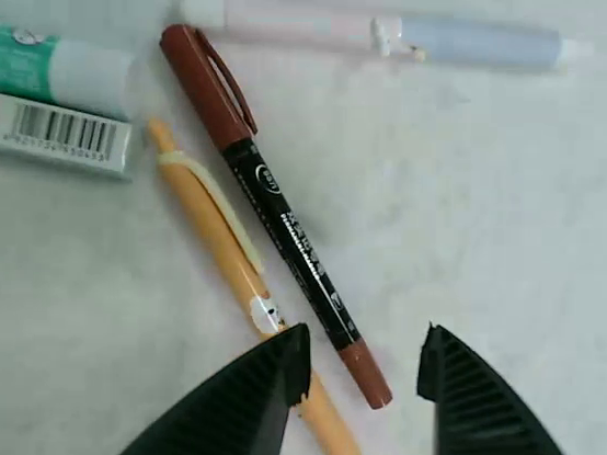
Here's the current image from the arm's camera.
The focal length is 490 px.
Query: Which word wrongly describes where the brown pen at pixel x=277, y=230 is relative to the barcode, left or right?
Result: Left
Query: If the image were rotated 180 degrees, which side of the pale pink-and-blue pen at pixel x=419, y=37 would the barcode be on, left or right?
Result: Right
Query: If the robot must leave behind whichever item appears nearer the top of the photo, which of the orange pen at pixel x=244, y=285 or the barcode does it take?
Result: The orange pen
Query: Loading items starting from the right side of the image, is the brown pen at pixel x=277, y=230 loaded after or before the pale pink-and-blue pen at pixel x=419, y=37?
Result: After
